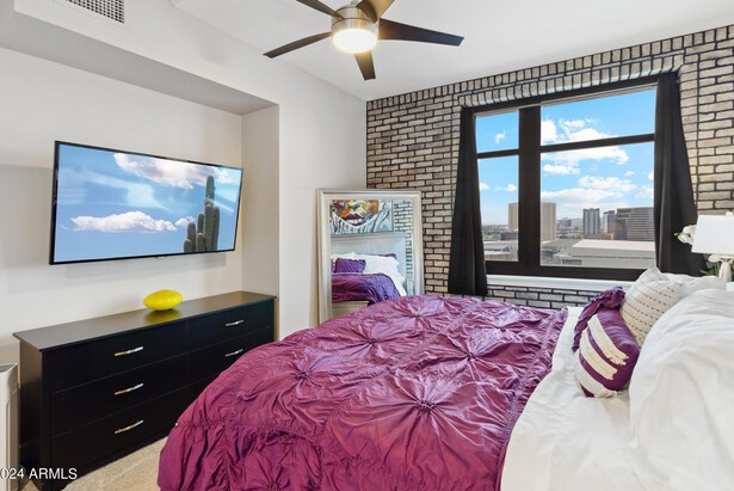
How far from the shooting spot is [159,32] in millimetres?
2307

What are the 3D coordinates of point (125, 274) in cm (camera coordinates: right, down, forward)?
(-167, 20, 264)

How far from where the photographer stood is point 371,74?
2.56 meters

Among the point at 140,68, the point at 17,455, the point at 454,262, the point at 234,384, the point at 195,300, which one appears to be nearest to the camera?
the point at 234,384

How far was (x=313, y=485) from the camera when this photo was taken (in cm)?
108

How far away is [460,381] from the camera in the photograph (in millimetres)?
1314

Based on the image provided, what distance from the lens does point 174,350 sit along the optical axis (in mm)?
2388

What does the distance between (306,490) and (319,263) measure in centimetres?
246

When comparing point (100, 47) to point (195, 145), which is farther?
point (195, 145)

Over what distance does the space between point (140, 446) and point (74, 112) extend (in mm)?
2062

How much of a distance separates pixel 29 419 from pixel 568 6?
3.93 m

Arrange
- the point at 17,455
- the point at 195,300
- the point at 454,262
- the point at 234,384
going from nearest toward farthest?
the point at 234,384 < the point at 17,455 < the point at 195,300 < the point at 454,262

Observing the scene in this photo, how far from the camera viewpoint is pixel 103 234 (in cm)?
232

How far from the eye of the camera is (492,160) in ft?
12.1

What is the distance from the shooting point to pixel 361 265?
3.65m

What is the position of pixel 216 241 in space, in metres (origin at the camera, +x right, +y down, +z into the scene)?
(-1.18, -0.03, 2.99)

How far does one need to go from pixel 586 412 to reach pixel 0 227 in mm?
2895

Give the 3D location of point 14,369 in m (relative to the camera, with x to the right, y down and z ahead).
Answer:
(-1.72, 0.61, 1.88)

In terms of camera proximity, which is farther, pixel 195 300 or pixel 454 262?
pixel 454 262

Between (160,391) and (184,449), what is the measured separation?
116 cm

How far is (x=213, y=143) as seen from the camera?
10.4ft

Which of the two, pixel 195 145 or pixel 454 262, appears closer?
pixel 195 145

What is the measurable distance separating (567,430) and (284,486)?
0.82m
